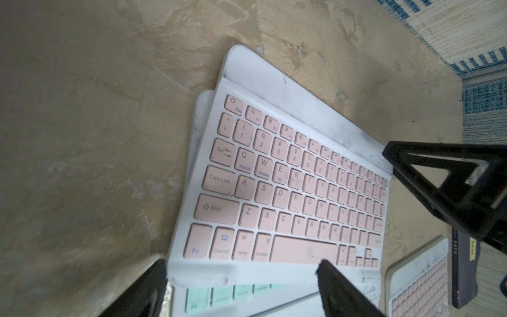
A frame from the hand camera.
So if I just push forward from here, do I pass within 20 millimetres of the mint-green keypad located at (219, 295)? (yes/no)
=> no
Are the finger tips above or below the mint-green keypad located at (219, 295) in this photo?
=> above
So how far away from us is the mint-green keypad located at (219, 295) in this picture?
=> ~117 millimetres
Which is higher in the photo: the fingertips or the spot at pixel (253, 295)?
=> the fingertips
